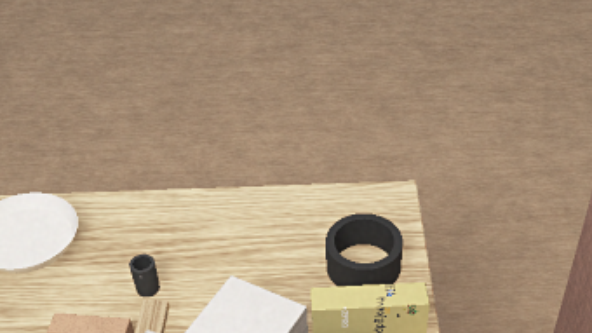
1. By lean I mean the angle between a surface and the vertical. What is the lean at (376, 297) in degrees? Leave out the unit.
89
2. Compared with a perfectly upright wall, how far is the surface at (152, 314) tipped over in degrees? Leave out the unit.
90
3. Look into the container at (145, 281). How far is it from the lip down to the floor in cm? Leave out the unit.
5
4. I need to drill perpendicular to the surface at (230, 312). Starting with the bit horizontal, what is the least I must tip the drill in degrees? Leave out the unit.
90
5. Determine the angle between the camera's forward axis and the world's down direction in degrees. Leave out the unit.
48
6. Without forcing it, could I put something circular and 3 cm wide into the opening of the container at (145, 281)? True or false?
False.
